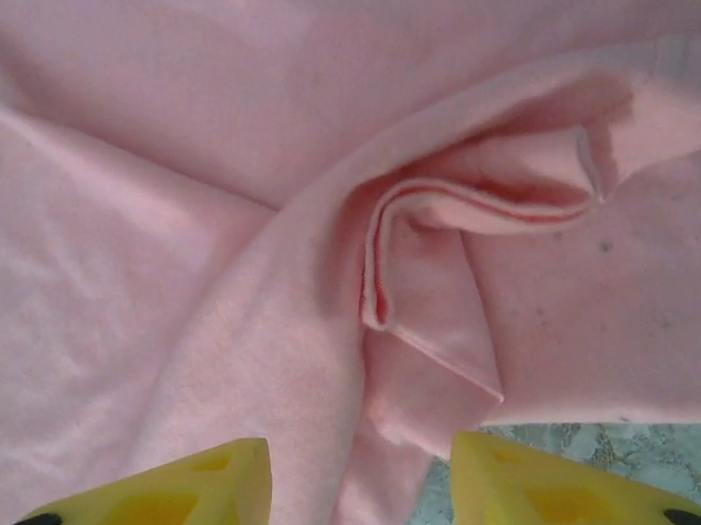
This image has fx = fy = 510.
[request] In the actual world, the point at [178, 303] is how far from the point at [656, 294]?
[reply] 15.8 cm
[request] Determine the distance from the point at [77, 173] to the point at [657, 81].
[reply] 19.4 cm
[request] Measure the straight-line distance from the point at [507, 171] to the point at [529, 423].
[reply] 7.8 cm
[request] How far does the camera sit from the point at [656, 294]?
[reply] 14.2 cm
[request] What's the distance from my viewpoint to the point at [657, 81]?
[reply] 12.3 cm
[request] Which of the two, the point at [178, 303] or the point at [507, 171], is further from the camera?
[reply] The point at [178, 303]
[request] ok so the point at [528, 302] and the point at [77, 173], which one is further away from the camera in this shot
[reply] The point at [77, 173]
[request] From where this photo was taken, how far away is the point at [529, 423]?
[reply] 15.7 cm
